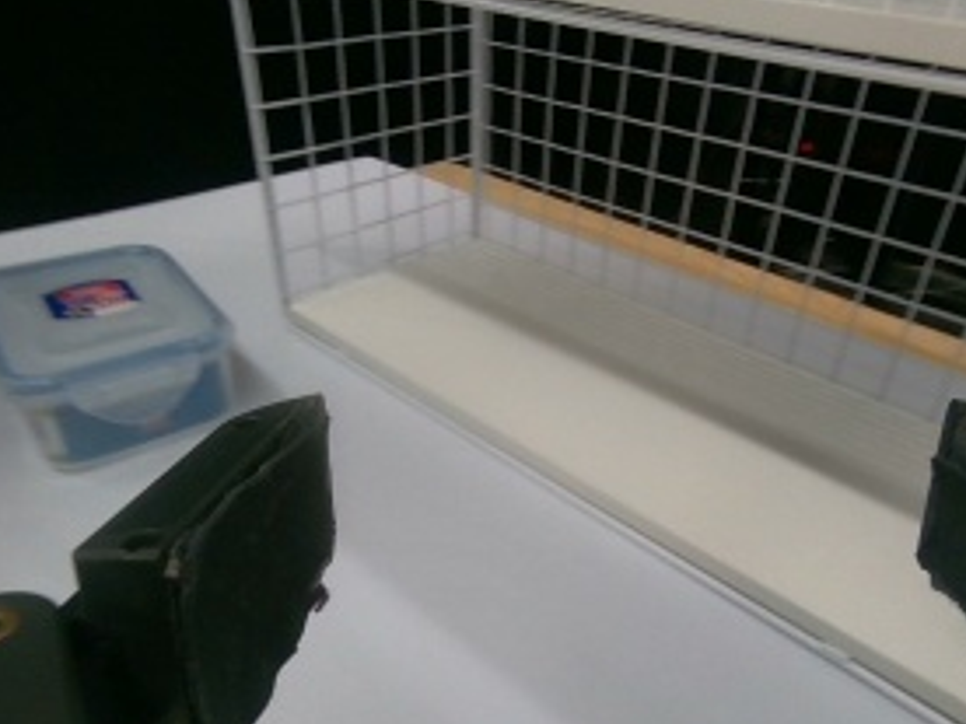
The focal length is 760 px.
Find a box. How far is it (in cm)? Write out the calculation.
Pixel: (103, 334)
Endpoints: (3, 383), (211, 301)
Size in the image = √((211 − 3)² + (383 − 301)²) = 224 px
Physical size ≈ 8.8 cm
Depth = focal length × physical size / size in the image = 760 × 8.8 / 224 = 29.9 cm
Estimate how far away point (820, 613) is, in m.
0.27
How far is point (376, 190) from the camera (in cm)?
63.4
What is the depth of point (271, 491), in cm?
8.0
